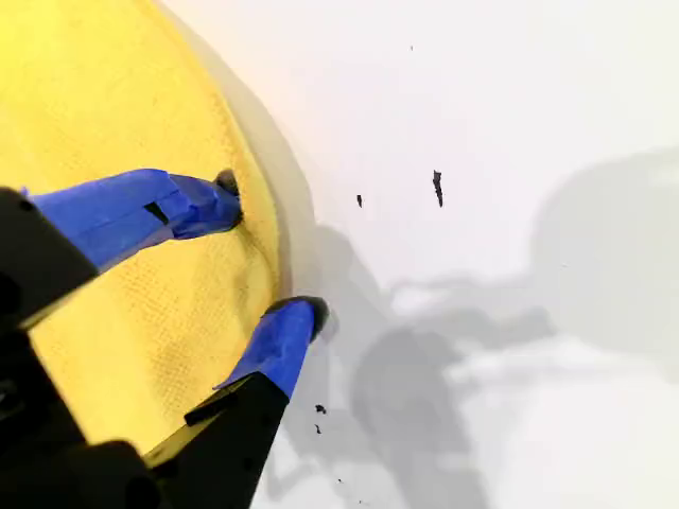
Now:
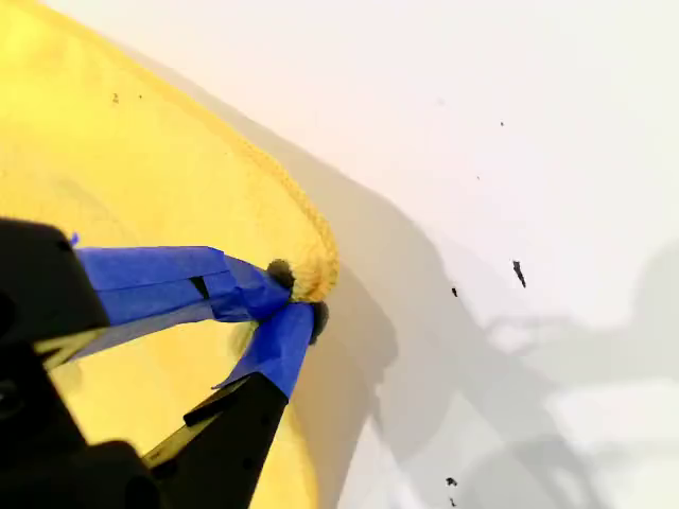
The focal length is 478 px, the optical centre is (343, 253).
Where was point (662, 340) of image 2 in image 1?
[579, 254]
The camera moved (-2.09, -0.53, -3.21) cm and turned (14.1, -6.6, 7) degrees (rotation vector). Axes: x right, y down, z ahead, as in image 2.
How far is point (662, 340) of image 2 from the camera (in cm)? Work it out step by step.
In image 1: (579, 254)
Lens distortion: small
Corrected for the turn = (579, 254) rotated by (-14.1, 6.6, -7) degrees = (665, 342)
Shift in x = 665 − 662 = 3 px, too small to triangulate
Depth ≈ 15.3 cm
